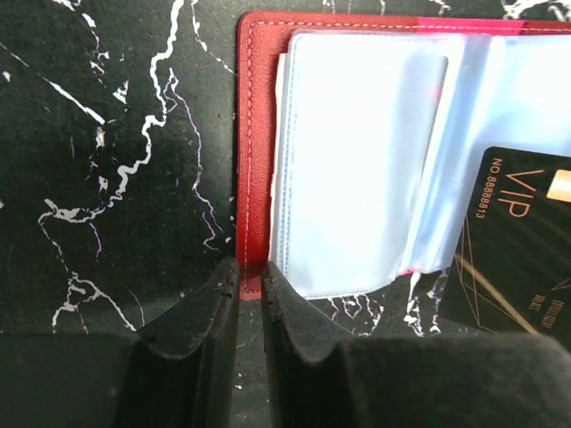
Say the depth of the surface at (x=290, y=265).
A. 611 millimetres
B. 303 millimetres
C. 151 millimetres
C. 151 millimetres
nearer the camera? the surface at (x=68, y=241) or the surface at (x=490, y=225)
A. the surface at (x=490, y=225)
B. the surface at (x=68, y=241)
B. the surface at (x=68, y=241)
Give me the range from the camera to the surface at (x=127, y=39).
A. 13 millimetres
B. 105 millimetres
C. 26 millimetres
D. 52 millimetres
B. 105 millimetres
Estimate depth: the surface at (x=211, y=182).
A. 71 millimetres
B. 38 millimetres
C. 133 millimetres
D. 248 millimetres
C. 133 millimetres
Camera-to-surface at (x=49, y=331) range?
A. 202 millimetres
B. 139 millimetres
B. 139 millimetres
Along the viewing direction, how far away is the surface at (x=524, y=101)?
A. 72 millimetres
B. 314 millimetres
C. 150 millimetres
C. 150 millimetres
